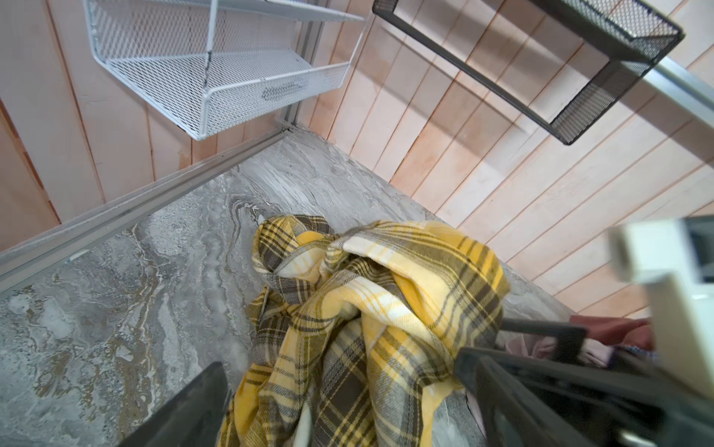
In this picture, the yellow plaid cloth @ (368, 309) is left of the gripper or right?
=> Should be right.
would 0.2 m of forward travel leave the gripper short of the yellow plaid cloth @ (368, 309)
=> No.
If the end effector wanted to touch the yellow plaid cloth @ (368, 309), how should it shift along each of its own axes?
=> The gripper should go 0.014 m to the right, 0.038 m down and 0.072 m forward.
